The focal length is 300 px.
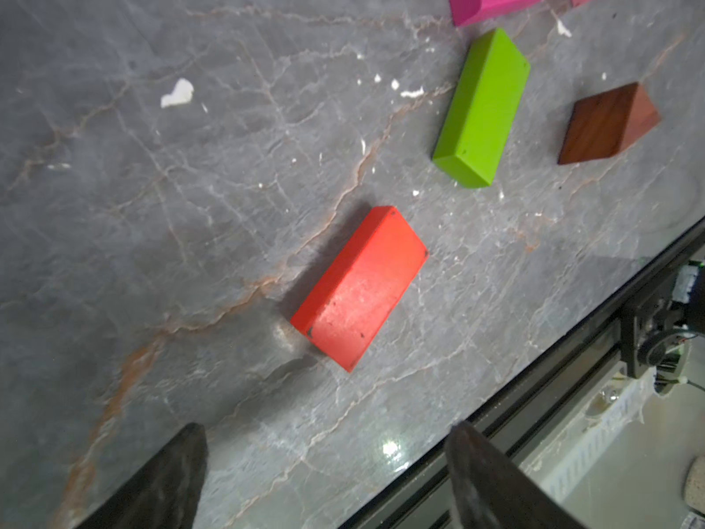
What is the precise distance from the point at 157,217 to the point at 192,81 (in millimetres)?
43

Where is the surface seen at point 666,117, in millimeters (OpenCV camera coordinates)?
(261, -116, 277)

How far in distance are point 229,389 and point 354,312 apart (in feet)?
0.182

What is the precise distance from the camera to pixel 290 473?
5.02 inches

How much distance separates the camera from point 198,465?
0.277 feet

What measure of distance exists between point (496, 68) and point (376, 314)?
4.74 inches

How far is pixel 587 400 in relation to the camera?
0.258 meters

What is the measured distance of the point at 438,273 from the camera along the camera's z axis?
16.1 centimetres

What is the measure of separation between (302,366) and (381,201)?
77 mm

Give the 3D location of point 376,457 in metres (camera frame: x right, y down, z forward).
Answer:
(0.012, 0.093, 0.153)

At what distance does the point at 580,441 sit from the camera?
25.8 cm

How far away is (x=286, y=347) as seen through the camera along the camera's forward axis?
12.0 centimetres

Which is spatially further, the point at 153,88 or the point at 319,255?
the point at 319,255

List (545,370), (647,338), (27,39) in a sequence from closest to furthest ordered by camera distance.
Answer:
(27,39) → (545,370) → (647,338)

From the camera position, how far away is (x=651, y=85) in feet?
0.841

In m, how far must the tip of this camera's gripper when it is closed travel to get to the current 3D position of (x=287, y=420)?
0.037

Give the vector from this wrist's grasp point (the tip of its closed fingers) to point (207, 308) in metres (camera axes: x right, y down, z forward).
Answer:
(-0.043, -0.037, 0.008)

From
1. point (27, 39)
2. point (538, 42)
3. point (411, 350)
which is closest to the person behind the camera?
point (27, 39)

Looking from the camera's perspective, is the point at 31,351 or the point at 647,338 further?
the point at 647,338

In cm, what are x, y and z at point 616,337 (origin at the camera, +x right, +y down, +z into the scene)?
(22.4, 5.9, 27.7)

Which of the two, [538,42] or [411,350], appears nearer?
[411,350]

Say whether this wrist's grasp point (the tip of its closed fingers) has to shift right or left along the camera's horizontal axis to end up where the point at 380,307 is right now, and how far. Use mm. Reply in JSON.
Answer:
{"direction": "right", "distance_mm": 20}

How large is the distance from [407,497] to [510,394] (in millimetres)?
92

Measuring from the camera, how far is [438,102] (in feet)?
0.486

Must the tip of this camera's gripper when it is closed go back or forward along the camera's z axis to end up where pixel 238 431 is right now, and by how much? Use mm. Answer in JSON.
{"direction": "forward", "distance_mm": 19}

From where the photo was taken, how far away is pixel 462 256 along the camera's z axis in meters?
0.169

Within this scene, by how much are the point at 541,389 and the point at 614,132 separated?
0.522ft
